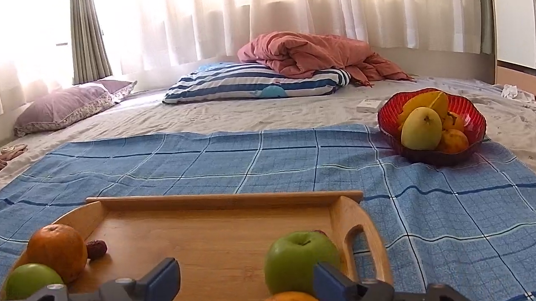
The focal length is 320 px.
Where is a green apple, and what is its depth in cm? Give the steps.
Pixel: (292, 257)
Edge pixels: (265, 262), (340, 262)
Size in pixels = 340 - 265 = 75 px
Actual size ≈ 5.4 cm
Distance from the camera = focal length · actual size / size in pixels = 320 · 5.4 / 75 = 23.0 cm
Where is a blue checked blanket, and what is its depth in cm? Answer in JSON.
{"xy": [481, 226], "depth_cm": 28.9}
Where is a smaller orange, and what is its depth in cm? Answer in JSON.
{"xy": [453, 140], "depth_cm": 44.6}
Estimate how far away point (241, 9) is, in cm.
144.4
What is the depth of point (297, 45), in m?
1.010
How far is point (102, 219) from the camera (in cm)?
38.9
